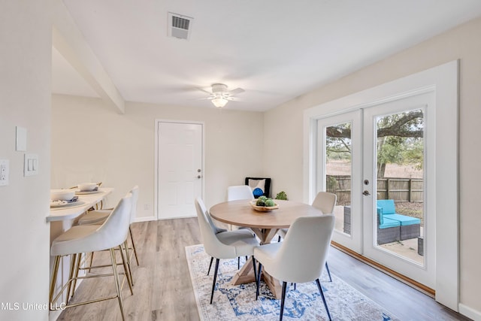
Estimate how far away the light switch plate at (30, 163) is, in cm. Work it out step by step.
Endpoints: (31, 153), (30, 175)
True span ≈ 12.1 cm
Span in the image = sqrt((31 - 30)^2 + (175 - 153)^2) = 22 px
Focal length ≈ 220 px
Distance from the camera = focal length * true span / span in the image = 220 * 12.1 / 22 = 121.0 cm
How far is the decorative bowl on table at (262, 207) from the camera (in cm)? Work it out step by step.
Endpoints: (250, 203), (278, 208)
True span ≈ 27.6 cm
Span in the image = sqrt((278 - 250)^2 + (208 - 203)^2) = 28 px
Distance from the camera = focal length * true span / span in the image = 220 * 27.6 / 28 = 216.9 cm
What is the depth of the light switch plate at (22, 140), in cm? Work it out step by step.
Endpoints: (21, 126), (20, 151)
True span ≈ 12.4 cm
Span in the image = sqrt((21 - 20)^2 + (151 - 126)^2) = 25 px
Distance from the camera = focal length * true span / span in the image = 220 * 12.4 / 25 = 109.1 cm
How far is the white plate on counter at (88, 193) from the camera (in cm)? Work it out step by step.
Endpoints: (75, 193), (101, 192)
True span ≈ 28.0 cm
Span in the image = sqrt((101 - 75)^2 + (193 - 192)^2) = 26 px
Distance from the camera = focal length * true span / span in the image = 220 * 28.0 / 26 = 236.9 cm
